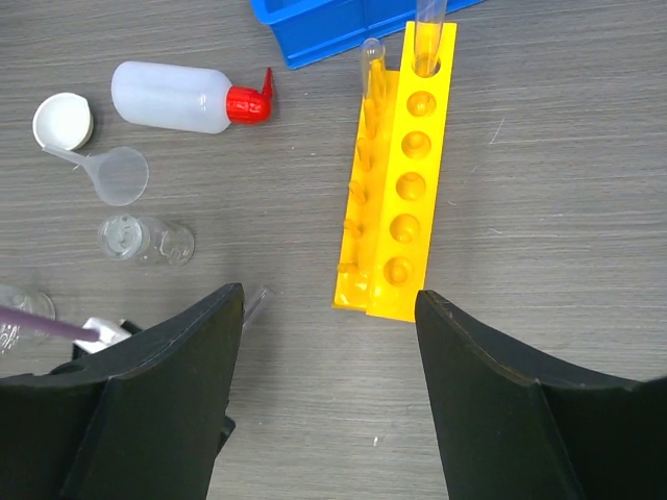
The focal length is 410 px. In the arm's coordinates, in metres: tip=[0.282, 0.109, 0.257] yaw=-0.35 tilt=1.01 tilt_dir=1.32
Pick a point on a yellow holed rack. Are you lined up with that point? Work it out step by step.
Yellow holed rack: at (388, 224)
Where the gripper would land if it went straight down: (362, 300)
Error right in the image ≈ 0.018 m
Error up in the image ≈ 0.055 m
Image right, in the arm's axes = (cos(yaw), sin(yaw)) = (cos(-0.35), sin(-0.35)) = (0.939, -0.343)
Image up, in the arm's axes = (-sin(yaw), cos(yaw)) = (0.343, 0.939)
Move = error right * image right + error up * image up = 0.018 * (0.939, -0.343) + 0.055 * (0.343, 0.939) = (0.036, 0.045) m
Target = tip + move = (0.282, 0.109) + (0.036, 0.045) = (0.318, 0.154) m
Distance to move = sqrt(0.036^2 + 0.045^2) = 0.058 m
Lined up (within 0.02 m)? 0.058 >= 0.02, so no
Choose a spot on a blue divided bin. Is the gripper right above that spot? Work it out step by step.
Blue divided bin: at (314, 30)
Where the gripper would land if it went straight down: (362, 300)
Error right in the image ≈ -0.046 m
Error up in the image ≈ 0.243 m
Image right, in the arm's axes = (cos(yaw), sin(yaw)) = (cos(-0.35), sin(-0.35)) = (0.939, -0.343)
Image up, in the arm's axes = (-sin(yaw), cos(yaw)) = (0.343, 0.939)
Move = error right * image right + error up * image up = -0.046 * (0.939, -0.343) + 0.243 * (0.343, 0.939) = (0.040, 0.244) m
Target = tip + move = (0.282, 0.109) + (0.040, 0.244) = (0.322, 0.353) m
Distance to move = sqrt(0.040^2 + 0.244^2) = 0.247 m
Lined up (within 0.02 m)? 0.247 >= 0.02, so no
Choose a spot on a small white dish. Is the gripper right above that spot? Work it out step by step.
Small white dish: at (64, 119)
Where the gripper would land if it went straight down: (362, 300)
Error right in the image ≈ -0.321 m
Error up in the image ≈ 0.189 m
Image right, in the arm's axes = (cos(yaw), sin(yaw)) = (cos(-0.35), sin(-0.35)) = (0.939, -0.343)
Image up, in the arm's axes = (-sin(yaw), cos(yaw)) = (0.343, 0.939)
Move = error right * image right + error up * image up = -0.321 * (0.939, -0.343) + 0.189 * (0.343, 0.939) = (-0.237, 0.288) m
Target = tip + move = (0.282, 0.109) + (-0.237, 0.288) = (0.045, 0.397) m
Distance to move = sqrt((-0.237)^2 + 0.288^2) = 0.373 m
Lined up (within 0.02 m)? 0.373 >= 0.02, so no
